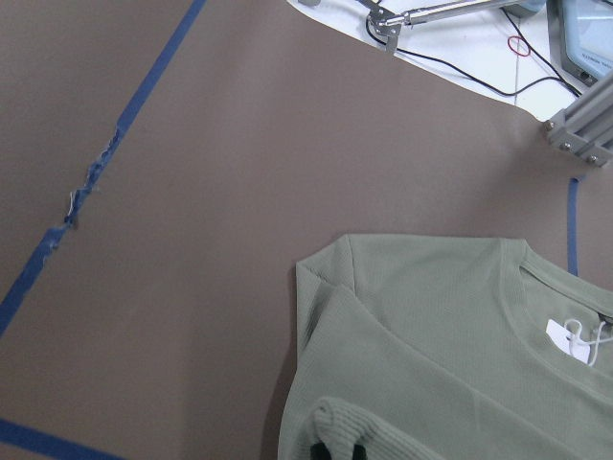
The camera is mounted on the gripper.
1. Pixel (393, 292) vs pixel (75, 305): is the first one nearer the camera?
No
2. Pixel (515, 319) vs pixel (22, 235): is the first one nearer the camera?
No
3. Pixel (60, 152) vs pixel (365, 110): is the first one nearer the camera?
Yes
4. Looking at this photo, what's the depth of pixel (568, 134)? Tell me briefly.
Depth: 42.8 cm.
